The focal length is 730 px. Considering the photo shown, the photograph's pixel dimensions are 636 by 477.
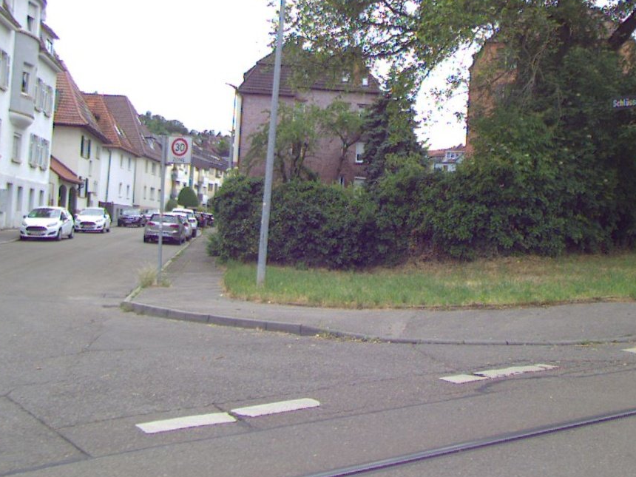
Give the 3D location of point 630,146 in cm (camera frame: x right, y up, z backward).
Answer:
(717, 204, -1708)

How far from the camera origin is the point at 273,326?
940 cm

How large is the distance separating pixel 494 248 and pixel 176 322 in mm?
9304

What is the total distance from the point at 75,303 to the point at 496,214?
936cm

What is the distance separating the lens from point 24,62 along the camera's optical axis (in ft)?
116

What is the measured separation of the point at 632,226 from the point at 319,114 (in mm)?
38098

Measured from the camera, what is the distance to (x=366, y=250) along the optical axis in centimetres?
1866

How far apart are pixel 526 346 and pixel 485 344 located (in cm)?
44

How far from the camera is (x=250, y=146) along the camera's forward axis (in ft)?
184

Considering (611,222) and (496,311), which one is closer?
(496,311)

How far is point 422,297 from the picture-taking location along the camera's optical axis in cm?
1092

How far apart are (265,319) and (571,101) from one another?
11.5m

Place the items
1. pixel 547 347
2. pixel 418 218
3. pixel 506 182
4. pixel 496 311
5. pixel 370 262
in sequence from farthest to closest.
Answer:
pixel 370 262
pixel 418 218
pixel 506 182
pixel 496 311
pixel 547 347

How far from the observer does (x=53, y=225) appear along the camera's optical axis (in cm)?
3082

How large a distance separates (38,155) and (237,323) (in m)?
35.4

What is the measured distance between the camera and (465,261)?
658 inches

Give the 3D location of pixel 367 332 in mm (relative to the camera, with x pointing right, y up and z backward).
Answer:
(600, -1097, -9000)

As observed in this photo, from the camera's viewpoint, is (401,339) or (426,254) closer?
(401,339)

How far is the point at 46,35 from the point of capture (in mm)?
40757

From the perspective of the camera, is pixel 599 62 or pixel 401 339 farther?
pixel 599 62

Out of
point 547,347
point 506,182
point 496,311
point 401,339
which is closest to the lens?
point 547,347

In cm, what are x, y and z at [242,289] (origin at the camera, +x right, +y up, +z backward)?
(-134, -85, -1284)

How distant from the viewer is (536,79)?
1761 cm
